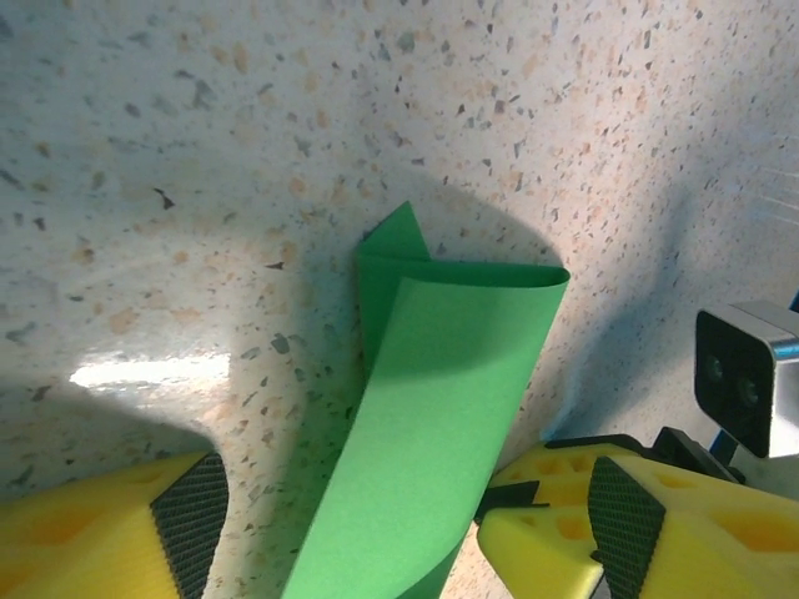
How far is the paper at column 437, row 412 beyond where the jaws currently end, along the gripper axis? Estimated 23 millimetres.
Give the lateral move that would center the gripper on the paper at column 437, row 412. It's 7 millimetres right.
